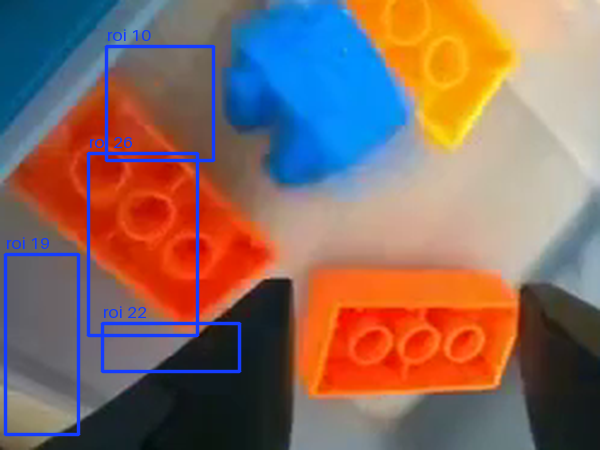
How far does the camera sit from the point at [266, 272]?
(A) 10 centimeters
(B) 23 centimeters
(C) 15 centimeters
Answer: B
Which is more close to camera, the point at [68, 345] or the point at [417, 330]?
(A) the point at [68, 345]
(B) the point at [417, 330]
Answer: A
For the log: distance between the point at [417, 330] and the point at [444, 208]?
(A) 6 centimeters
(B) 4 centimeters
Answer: B
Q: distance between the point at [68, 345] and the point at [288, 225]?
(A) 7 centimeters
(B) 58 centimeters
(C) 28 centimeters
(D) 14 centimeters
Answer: A
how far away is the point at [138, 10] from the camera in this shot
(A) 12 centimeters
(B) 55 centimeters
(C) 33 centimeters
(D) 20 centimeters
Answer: A
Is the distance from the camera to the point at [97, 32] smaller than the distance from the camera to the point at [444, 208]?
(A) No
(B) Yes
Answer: B
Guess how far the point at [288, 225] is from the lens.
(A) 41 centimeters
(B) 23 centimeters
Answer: B
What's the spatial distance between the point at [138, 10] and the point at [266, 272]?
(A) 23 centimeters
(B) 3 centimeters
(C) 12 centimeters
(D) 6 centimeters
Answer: C
